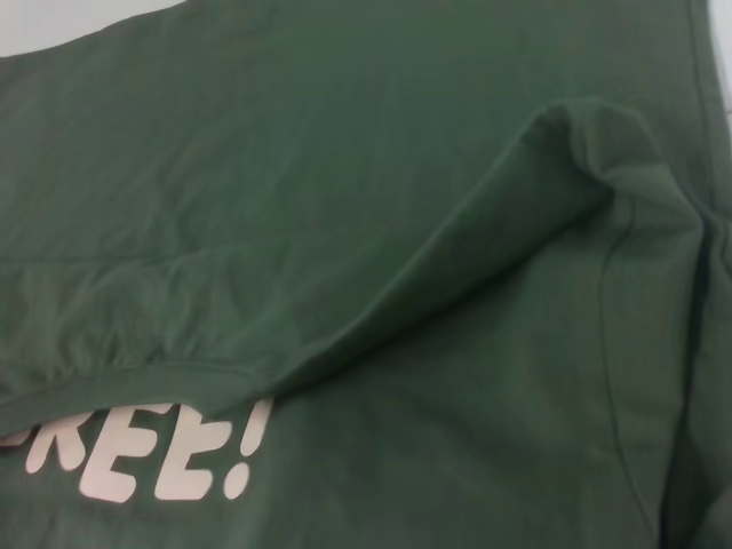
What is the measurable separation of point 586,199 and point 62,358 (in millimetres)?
264

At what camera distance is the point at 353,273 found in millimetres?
307

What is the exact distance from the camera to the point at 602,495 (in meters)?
0.210

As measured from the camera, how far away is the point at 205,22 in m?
0.497

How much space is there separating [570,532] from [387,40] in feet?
0.946

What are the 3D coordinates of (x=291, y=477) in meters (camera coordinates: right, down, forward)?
(-0.031, 0.076, 0.262)

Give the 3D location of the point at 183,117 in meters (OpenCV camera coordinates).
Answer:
(-0.118, -0.100, 0.436)

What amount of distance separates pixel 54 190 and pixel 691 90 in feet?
1.219

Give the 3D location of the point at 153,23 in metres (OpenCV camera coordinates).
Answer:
(-0.165, -0.191, 0.528)

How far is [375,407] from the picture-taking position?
0.867ft

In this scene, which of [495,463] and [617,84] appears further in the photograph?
[617,84]

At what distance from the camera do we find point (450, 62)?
36.4cm

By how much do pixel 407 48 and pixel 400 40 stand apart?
1.0cm

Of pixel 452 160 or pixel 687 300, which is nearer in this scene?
pixel 687 300

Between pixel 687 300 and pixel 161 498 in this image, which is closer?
pixel 687 300

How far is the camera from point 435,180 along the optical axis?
1.051 feet

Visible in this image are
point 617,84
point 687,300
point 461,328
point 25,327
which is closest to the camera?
point 687,300

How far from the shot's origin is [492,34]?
1.192 feet

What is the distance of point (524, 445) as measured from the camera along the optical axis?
0.231m

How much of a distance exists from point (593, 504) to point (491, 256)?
92 mm

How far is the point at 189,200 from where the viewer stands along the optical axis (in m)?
0.386

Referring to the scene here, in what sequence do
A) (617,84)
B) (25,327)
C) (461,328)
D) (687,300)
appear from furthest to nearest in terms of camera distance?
(25,327)
(617,84)
(461,328)
(687,300)

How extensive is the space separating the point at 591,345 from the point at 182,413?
0.567ft
